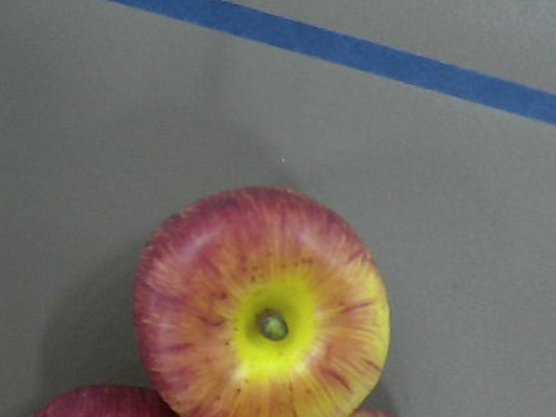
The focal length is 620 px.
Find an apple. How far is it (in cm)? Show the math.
Location: (262, 310)
Endpoints: (134, 315), (388, 315)
Apparent span = 388 − 134 = 254 px
Actual span ≈ 6.2 cm
Depth = focal length × actual span / apparent span = 620 × 6.2 / 254 = 15.1 cm
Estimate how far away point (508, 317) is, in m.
0.213
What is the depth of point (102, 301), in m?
0.208
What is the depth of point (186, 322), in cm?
14.3
